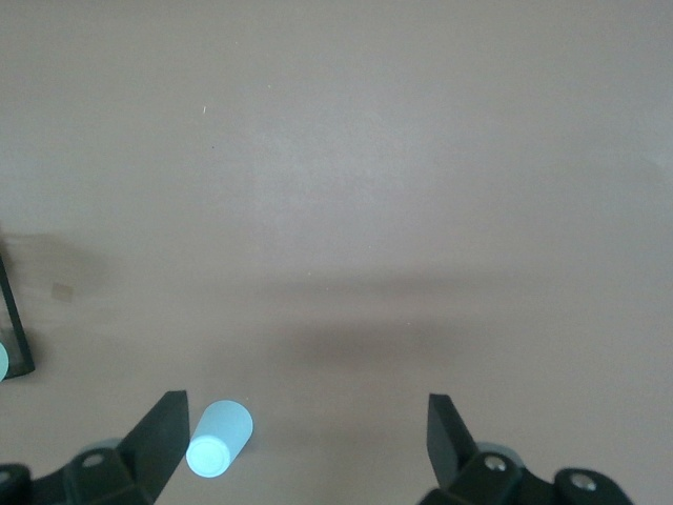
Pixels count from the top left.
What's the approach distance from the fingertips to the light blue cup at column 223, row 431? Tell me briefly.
It's 334 millimetres.
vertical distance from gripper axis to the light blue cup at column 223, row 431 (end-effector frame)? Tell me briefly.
208 millimetres down relative to the gripper axis.
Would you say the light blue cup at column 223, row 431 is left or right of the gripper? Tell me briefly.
Easy: left.
